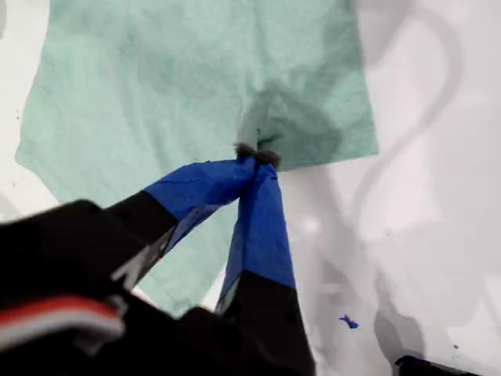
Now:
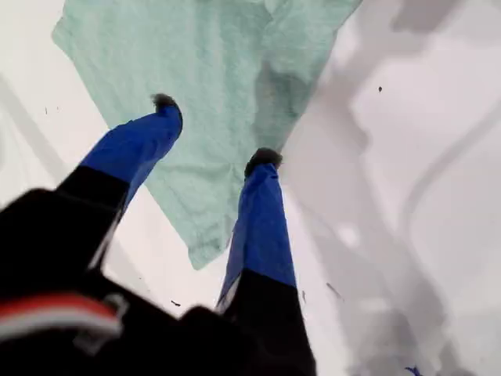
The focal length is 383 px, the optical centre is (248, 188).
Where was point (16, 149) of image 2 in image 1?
out of view
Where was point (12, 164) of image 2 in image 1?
out of view
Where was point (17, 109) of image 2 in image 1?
out of view
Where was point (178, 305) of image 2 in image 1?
hidden
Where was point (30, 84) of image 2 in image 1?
out of view
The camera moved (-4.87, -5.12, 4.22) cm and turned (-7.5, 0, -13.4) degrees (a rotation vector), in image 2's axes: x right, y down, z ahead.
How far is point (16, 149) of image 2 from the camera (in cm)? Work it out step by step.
Same point in image 1: out of view, so can't triangulate
Estimated depth ≈ 43.1 cm
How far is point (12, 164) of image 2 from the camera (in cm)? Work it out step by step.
Same point in image 1: out of view, so can't triangulate
Estimated depth ≈ 44.2 cm
